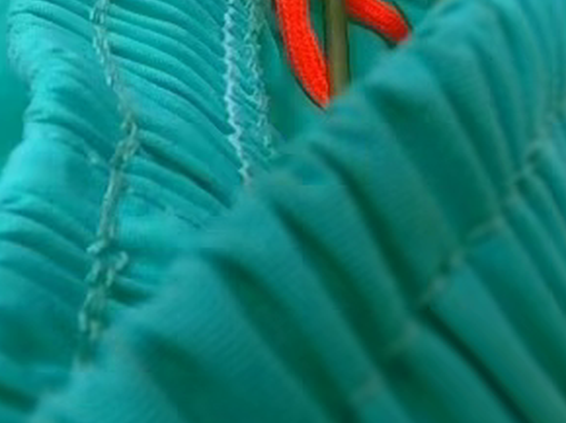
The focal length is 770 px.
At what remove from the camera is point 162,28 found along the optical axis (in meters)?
0.103

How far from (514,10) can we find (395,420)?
0.125ft

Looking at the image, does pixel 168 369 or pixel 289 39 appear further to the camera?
pixel 289 39

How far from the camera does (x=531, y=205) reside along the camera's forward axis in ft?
0.216

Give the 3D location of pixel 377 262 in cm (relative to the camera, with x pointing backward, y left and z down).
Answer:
(-5.9, -0.7, 0.4)

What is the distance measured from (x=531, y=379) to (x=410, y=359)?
0.036 ft

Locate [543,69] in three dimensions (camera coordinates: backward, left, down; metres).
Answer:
(-0.071, -0.024, -0.013)

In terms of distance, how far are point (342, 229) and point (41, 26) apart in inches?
2.25

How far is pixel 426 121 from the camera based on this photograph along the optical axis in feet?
0.205

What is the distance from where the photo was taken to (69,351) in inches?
3.25

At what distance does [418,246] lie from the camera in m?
0.061

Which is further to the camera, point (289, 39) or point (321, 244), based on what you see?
point (289, 39)

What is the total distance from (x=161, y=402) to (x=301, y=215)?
0.68 inches

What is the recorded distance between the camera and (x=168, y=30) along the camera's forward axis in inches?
4.06

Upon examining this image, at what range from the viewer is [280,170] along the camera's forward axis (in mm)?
61

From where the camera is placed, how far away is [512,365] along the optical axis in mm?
61

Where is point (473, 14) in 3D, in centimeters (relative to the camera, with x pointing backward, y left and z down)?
(-6.9, -1.7, -1.7)

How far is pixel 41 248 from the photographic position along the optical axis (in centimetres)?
8.3
